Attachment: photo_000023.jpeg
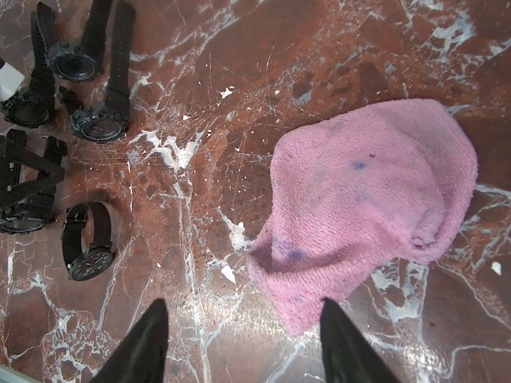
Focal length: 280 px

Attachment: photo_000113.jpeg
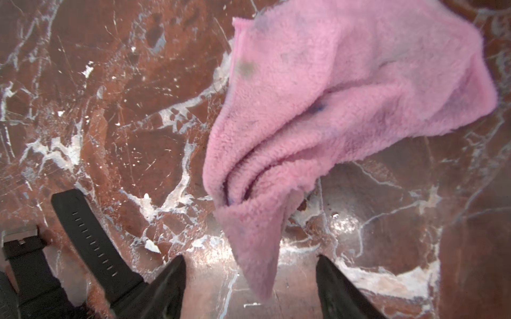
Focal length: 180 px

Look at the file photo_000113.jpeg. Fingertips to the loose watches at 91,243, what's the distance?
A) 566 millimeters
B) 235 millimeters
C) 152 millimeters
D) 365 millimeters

C)

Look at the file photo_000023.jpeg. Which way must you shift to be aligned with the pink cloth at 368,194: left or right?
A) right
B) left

A)

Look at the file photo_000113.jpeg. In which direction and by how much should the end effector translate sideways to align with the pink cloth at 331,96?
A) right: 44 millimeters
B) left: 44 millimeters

A)

